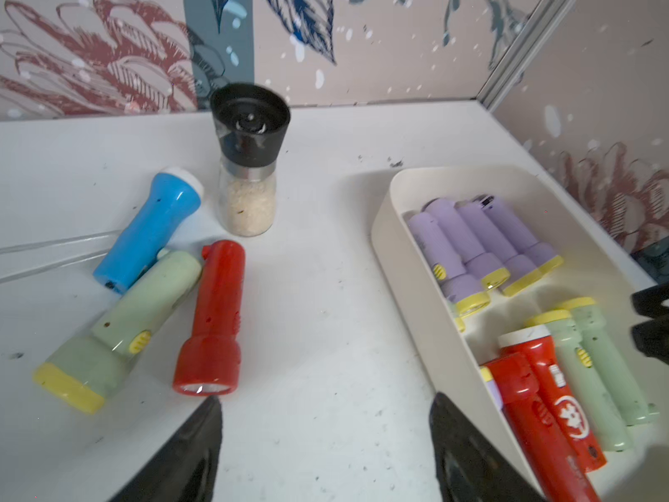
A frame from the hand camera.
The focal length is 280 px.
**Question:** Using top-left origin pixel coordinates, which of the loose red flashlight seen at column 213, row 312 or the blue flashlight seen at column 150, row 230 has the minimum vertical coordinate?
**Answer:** the blue flashlight

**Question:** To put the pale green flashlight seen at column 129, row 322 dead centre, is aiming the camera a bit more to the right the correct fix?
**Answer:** no

